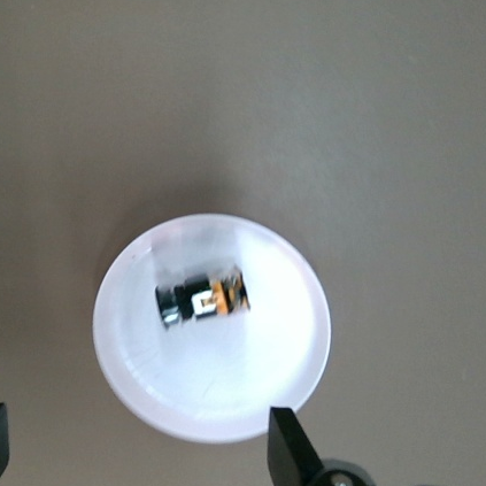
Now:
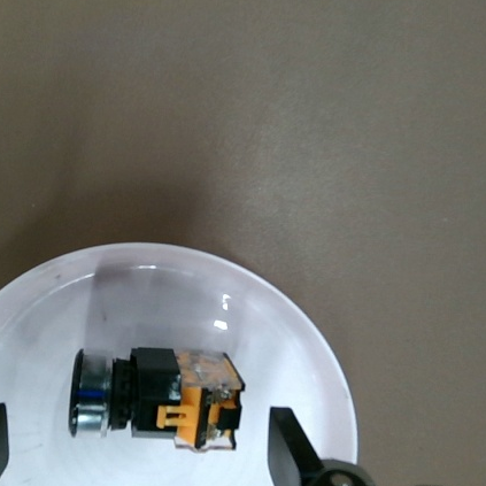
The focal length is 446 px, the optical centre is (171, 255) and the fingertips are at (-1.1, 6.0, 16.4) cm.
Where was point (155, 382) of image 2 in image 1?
[198, 289]
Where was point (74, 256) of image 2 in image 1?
[137, 242]
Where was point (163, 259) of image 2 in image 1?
[182, 226]
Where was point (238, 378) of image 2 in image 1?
[239, 272]
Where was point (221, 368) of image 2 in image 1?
[231, 271]
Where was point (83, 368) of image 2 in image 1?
[159, 295]
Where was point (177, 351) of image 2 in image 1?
[208, 272]
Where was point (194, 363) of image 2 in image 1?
[217, 274]
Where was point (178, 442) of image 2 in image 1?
[220, 315]
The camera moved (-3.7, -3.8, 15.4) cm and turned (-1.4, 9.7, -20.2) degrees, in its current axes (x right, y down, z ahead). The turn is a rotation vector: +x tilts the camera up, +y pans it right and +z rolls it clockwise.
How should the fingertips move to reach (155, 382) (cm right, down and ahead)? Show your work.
Same point in image 1: (198, 289)
Lens distortion: small
Corrected for the turn = (198, 289) rotated by (1.4, -9.7, 20.2) degrees = (112, 272)
Disparity in y = 272 - 382 = -110 px
Pixels from centre = 272 - 255 = 17 px
Depth = (focal length × move down - pixels from centre × move ahead) / disparity = (446 × (-3.8) - 17 × 15.4) / (-110) = (-1694.8 - 261.8) / (-110) = -1956.6 / (-110) = 17.8 cm
Right of the camera = (x - centre x) × depth / focal length = (155 - 171) × 17.8 / 446 = -0.6 cm
Down from the camera = (y - centre y) × depth / focal length = (382 - 255) × 17.8 / 446 = 5.1 cm
Offset = (right, down, depth) - fingertips = (-0.6, 5.1, 17.8) - (-1.1, 6.0, 16.4) = (0.5, -0.9, 1.4) cm
Would the fingertips close on that exact spot? maybe
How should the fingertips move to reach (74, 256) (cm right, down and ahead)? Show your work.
Same point in image 1: (137, 242)
Lens distortion: small
Corrected for the turn = (137, 242) rotated by (1.4, -9.7, 20.2) degrees = (70, 206)
Disparity in y = 206 - 256 = -50 px
Pixels from centre = 206 - 255 = -49 px
Depth = (focal length × move down - pixels from centre × move ahead) / disparity = (446 × (-3.8) - (-49) × 15.4) / (-50) = (-1694.8 - (-754.6)) / (-50) = -940.2 / (-50) = 18.8 cm
Right of the camera = (x - centre x) × depth / focal length = (74 - 171) × 18.8 / 446 = -4.1 cm
Down from the camera = (y - centre y) × depth / focal length = (256 - 255) × 18.8 / 446 = 0.0 cm
Offset = (right, down, depth) - fingertips = (-4.1, 0.0, 18.8) - (-1.1, 6.0, 16.4) = (-3.0, -6.0, 2.4) cm
Would the fingertips close on that exact spot? no
